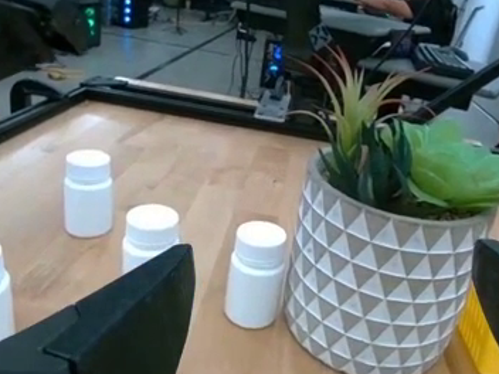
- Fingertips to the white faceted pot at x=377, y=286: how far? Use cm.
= 18.0
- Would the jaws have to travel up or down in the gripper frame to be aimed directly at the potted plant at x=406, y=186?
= down
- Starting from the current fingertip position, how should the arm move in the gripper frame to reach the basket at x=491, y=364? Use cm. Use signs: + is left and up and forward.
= (-13.6, -18.5, 16.7)
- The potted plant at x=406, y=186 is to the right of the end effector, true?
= Yep.
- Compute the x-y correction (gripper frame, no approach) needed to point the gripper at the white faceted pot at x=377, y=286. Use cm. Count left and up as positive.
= (-4.3, -10.2)
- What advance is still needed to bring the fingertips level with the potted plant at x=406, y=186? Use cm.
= 15.1
